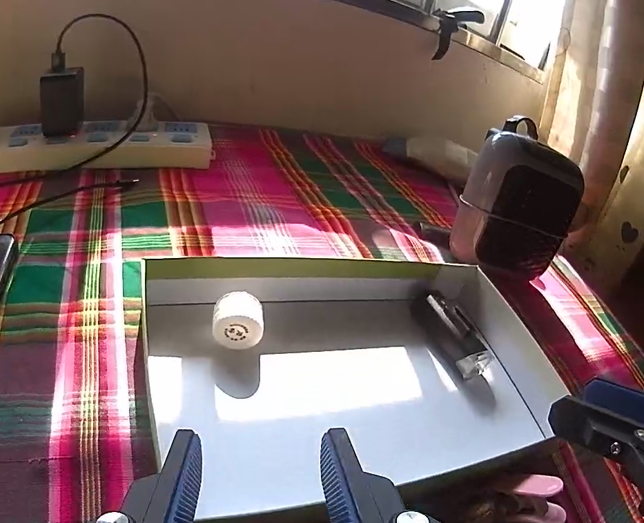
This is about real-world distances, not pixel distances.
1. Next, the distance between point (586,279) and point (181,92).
22.3 inches.
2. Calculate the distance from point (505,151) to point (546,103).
13.3 inches.
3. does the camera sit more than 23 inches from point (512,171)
No.
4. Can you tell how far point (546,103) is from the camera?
21.9 inches.
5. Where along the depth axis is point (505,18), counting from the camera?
22.7 inches.
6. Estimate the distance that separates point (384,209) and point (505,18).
17.9 inches.
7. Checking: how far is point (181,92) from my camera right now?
19.1 inches.
